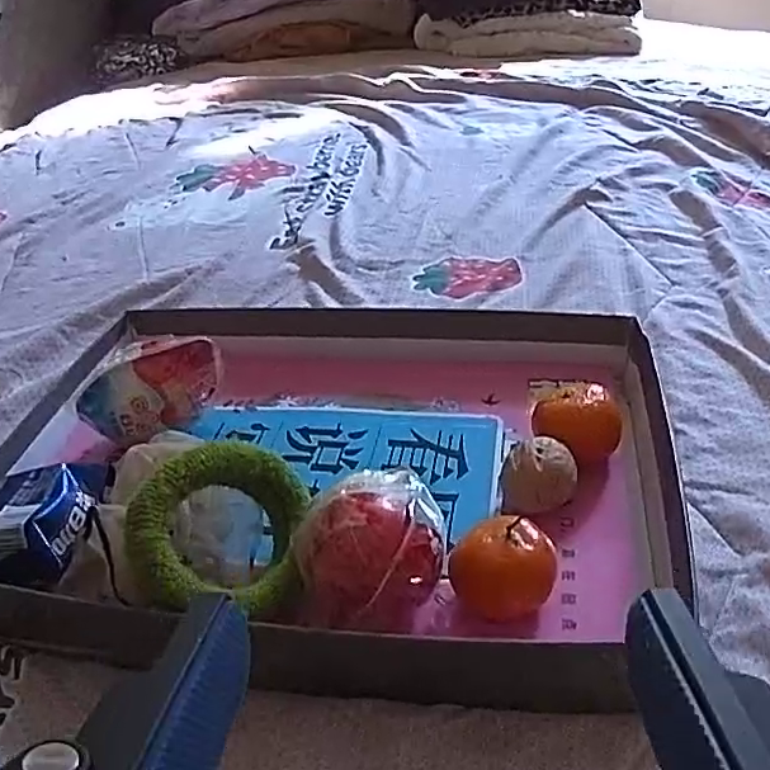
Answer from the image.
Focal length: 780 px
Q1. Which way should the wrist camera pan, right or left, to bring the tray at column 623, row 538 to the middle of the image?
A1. Right

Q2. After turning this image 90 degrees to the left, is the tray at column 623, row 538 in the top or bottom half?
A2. Top

